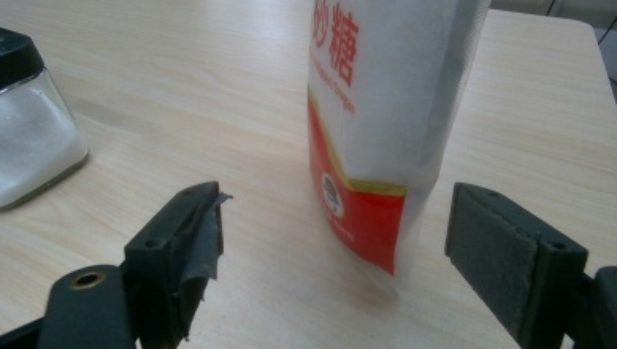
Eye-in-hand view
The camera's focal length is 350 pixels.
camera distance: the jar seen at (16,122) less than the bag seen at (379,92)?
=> no
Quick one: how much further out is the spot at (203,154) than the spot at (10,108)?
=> roughly 6.2 centimeters
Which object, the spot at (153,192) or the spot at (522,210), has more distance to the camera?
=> the spot at (153,192)
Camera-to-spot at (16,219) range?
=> roughly 19.9 centimeters
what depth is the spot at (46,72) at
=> roughly 19.9 centimeters
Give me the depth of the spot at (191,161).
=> roughly 24.0 centimeters
